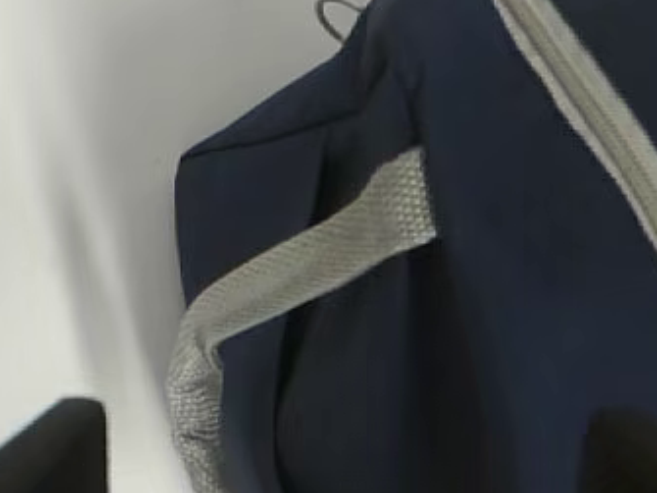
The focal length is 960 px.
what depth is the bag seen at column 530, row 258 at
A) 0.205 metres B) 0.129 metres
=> A) 0.205 metres
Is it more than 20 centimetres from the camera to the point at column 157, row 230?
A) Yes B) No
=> A) Yes
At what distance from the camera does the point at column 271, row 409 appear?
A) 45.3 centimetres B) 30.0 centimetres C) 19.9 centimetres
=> B) 30.0 centimetres
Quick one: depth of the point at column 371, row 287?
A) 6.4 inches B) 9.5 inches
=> B) 9.5 inches
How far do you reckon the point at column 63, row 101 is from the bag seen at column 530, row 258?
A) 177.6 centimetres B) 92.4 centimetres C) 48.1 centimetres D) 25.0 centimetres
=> D) 25.0 centimetres
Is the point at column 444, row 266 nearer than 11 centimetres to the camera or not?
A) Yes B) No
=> B) No
